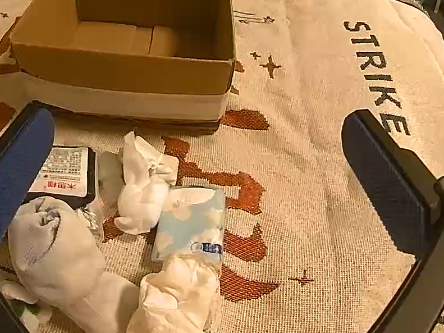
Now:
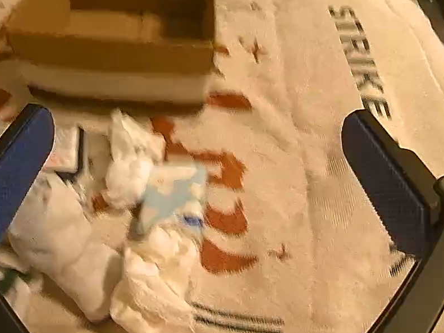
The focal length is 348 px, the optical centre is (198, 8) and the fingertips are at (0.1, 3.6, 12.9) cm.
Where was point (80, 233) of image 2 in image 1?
[92, 264]
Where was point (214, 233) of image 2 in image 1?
[233, 260]
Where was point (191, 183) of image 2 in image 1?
[208, 208]
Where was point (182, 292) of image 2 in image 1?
[201, 323]
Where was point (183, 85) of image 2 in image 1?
[197, 102]
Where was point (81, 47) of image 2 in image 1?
[89, 61]
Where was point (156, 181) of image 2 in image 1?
[172, 205]
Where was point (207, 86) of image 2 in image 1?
[222, 104]
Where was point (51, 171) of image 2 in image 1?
[60, 197]
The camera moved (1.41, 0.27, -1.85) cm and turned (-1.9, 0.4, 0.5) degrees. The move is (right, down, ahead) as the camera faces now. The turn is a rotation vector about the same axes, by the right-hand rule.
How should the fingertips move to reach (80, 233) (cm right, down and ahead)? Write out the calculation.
Same point in image 1: (92, 264)
Lens distortion: too large to triangulate
Depth ≈ 18.8 cm
Right of the camera ≈ -8.0 cm
Down from the camera ≈ 15.2 cm
From the fingertips = (right, down, depth) - fingertips = (-8.0, 15.2, 18.8) - (0.1, 3.6, 12.9) = (-8.1, 11.6, 5.9) cm
Would closing now pinch that exact spot? no
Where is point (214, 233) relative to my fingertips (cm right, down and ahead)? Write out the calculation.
Same point in image 1: (233, 260)
Lens distortion: too large to triangulate
Depth ≈ 25.3 cm
Right of the camera ≈ 1.3 cm
Down from the camera ≈ 19.4 cm
From the fingertips = (right, down, depth) - fingertips = (1.3, 19.4, 25.3) - (0.1, 3.6, 12.9) = (1.2, 15.8, 12.4) cm
Would closing now pinch that exact spot? no
